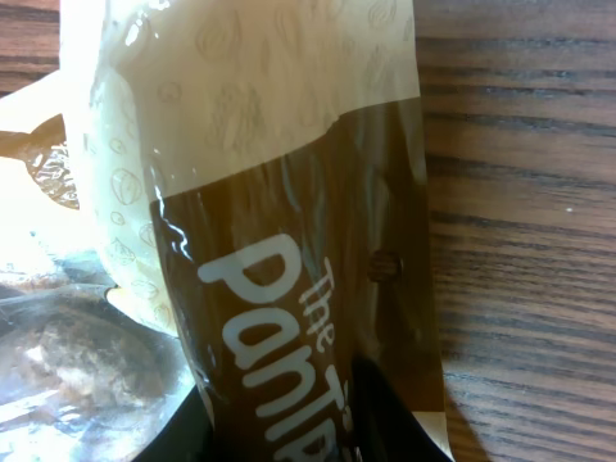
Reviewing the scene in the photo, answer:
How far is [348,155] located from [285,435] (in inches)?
1.91

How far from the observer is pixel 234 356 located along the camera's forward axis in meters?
0.060

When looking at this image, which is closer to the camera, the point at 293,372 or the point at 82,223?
the point at 293,372

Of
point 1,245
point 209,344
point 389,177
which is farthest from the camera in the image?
point 1,245

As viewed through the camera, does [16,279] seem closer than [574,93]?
No

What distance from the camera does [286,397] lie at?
0.207 ft

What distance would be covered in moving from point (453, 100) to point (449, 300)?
42 millimetres

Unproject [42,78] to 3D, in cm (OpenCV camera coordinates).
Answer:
(-6.1, -3.5, 9.4)

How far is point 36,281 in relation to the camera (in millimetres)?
107

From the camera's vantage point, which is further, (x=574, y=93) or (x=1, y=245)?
(x=1, y=245)

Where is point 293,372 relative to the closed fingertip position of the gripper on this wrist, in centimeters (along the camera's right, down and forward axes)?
(-0.1, -1.3, -3.2)

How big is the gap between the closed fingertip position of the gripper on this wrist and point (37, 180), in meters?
0.078

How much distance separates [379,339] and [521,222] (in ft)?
0.123

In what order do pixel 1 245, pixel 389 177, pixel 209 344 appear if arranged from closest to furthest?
pixel 209 344, pixel 389 177, pixel 1 245

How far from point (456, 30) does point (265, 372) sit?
0.066 metres

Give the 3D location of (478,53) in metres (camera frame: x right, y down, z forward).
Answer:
(0.030, -0.032, 0.074)

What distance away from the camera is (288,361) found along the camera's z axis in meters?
0.062

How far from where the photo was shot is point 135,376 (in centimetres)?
10.8

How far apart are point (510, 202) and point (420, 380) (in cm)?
4.4

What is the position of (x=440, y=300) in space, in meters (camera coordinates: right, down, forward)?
(0.029, 0.015, 0.091)

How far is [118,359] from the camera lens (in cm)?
10.8

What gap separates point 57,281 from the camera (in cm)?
10.5

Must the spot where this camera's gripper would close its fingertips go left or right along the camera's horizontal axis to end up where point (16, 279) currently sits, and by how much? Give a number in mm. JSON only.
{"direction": "left", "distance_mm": 76}

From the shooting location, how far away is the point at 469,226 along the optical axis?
8.5cm

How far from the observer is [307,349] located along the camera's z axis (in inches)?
2.46
